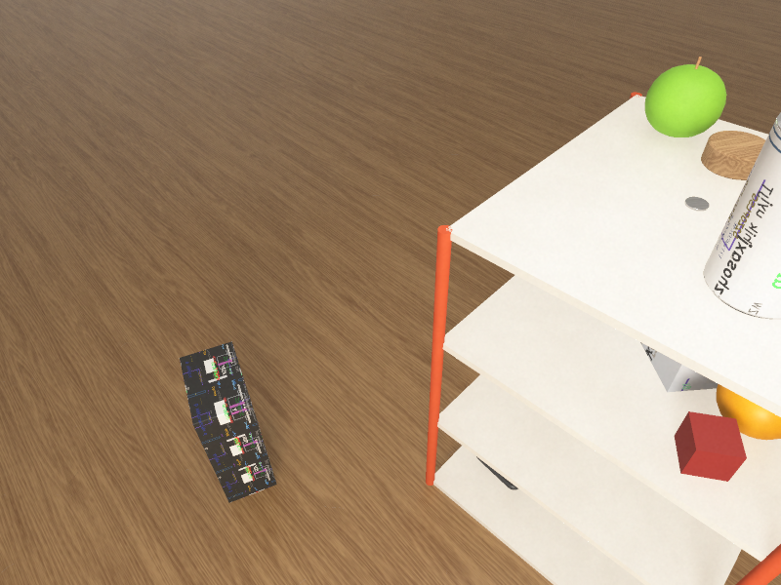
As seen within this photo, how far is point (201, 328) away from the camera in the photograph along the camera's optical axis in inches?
36.44

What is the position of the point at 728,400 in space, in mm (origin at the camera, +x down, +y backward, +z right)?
(84, -439, 263)

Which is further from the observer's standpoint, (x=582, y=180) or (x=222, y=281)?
(x=222, y=281)

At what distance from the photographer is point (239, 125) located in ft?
4.72

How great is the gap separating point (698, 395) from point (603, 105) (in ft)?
3.90

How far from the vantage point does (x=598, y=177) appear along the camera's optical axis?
0.49 metres

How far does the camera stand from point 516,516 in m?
0.68

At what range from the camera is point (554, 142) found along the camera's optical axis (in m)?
1.34

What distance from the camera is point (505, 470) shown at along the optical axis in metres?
0.58

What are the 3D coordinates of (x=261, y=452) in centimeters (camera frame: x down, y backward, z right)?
(19.0, -66.5, -15.3)

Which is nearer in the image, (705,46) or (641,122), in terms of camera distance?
(641,122)

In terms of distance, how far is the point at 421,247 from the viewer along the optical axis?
1067 millimetres

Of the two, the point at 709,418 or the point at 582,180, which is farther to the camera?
the point at 582,180

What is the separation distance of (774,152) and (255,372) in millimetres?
713

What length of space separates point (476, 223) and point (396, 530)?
16.36 inches

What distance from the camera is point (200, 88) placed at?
160.6 centimetres

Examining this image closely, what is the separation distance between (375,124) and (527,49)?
2.212 feet
